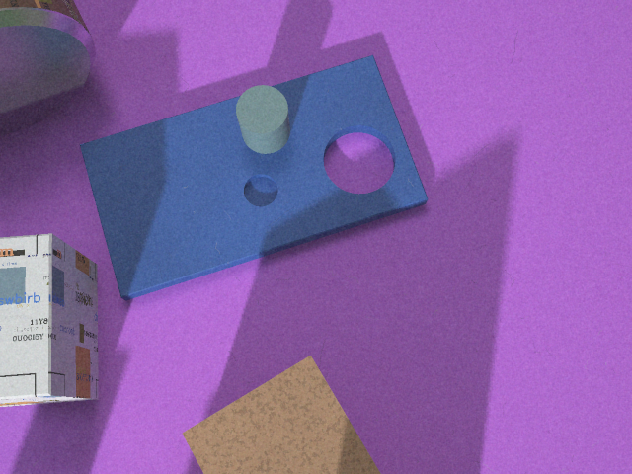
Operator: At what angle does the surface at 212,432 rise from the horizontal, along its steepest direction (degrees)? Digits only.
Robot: 0
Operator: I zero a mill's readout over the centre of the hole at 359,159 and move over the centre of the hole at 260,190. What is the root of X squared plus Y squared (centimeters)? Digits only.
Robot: 4.6
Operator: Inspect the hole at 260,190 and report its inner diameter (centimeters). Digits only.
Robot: 1.5
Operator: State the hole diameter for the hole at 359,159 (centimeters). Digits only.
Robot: 3.2
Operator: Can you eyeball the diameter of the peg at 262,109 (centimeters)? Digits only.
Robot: 2.2
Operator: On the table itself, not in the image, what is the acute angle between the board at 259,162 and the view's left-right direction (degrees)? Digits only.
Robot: 18
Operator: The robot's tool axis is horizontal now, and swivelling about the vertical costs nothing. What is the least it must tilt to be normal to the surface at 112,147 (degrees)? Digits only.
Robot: 90
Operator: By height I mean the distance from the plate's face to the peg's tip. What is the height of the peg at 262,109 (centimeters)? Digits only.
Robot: 2.4
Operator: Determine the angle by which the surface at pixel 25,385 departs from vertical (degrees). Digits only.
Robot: 90
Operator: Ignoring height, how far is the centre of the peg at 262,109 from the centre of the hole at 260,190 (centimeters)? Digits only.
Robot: 2.8
